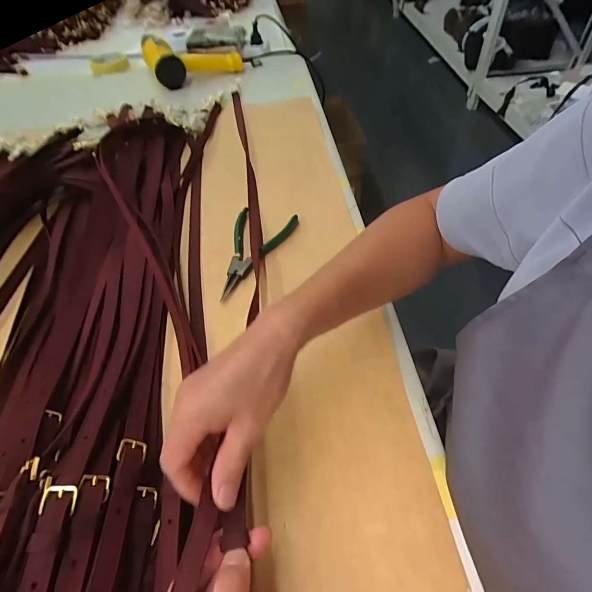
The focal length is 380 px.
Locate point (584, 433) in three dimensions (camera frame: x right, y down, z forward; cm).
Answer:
(14.2, 6.8, 18.8)

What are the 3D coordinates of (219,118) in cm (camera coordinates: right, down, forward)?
(-16.4, -38.2, 82.4)

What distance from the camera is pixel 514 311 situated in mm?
248

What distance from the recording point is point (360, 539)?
0.997 feet

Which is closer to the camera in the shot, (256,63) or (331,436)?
(331,436)

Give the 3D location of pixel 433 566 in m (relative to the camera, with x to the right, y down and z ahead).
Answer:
(0.103, 0.203, 0.287)

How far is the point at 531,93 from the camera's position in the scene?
2.160 meters

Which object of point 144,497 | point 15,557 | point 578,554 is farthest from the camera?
point 144,497

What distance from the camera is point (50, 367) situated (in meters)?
0.396

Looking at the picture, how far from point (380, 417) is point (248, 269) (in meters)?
0.240

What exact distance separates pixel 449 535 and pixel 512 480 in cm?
11.1

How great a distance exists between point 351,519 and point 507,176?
299 millimetres

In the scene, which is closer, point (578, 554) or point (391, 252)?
point (578, 554)

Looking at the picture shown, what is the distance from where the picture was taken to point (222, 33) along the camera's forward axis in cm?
105.1

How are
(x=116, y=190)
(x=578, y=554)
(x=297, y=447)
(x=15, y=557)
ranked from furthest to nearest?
(x=116, y=190)
(x=297, y=447)
(x=15, y=557)
(x=578, y=554)

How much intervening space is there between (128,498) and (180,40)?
1.351m

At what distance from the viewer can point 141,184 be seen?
0.563 meters

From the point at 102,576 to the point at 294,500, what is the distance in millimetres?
145

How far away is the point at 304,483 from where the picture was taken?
33.1cm

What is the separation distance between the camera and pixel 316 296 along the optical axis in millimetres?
296

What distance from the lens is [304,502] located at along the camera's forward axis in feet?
1.055

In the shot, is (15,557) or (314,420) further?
(314,420)

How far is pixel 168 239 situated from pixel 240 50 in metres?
0.779
